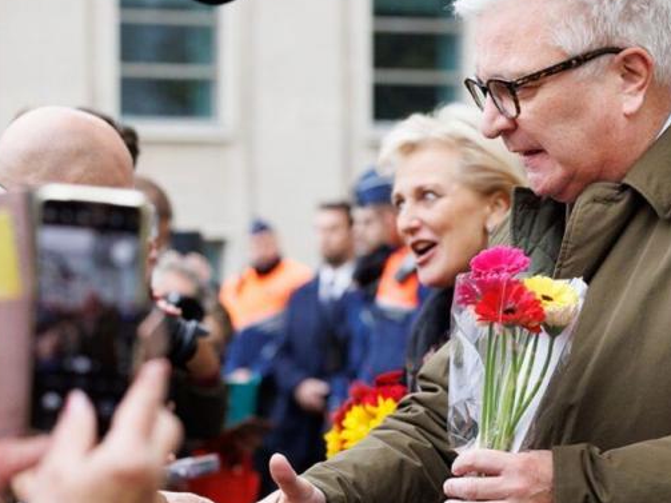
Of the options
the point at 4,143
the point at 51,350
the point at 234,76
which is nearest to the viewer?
the point at 51,350

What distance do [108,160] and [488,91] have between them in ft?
2.77

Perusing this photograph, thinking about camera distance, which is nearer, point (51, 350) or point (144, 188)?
point (51, 350)

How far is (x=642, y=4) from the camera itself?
11.2 feet

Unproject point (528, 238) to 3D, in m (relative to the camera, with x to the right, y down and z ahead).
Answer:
(0.40, -0.03, 3.58)

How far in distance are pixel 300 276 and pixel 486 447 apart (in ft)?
27.5

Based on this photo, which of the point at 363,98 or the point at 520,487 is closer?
the point at 520,487

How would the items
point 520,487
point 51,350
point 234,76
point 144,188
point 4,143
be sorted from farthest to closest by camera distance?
point 234,76, point 144,188, point 4,143, point 520,487, point 51,350

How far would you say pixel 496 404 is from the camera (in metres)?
3.16

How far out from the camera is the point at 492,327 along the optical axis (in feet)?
10.2

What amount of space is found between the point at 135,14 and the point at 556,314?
15.5 m

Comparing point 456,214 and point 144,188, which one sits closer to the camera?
point 456,214

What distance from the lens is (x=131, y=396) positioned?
6.02 feet

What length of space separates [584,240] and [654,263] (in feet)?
0.47

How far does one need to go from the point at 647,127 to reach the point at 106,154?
1151mm

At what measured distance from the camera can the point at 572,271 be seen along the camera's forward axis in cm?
334

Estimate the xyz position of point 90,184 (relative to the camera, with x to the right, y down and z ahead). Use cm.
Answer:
(-52, -14, 367)

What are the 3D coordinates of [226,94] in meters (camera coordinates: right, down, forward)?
(-1.15, -1.65, 18.11)

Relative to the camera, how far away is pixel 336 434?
4.68 metres

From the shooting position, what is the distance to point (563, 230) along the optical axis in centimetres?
356

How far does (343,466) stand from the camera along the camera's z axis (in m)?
3.61

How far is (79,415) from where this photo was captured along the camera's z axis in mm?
1844

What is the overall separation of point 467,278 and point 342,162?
14921 mm
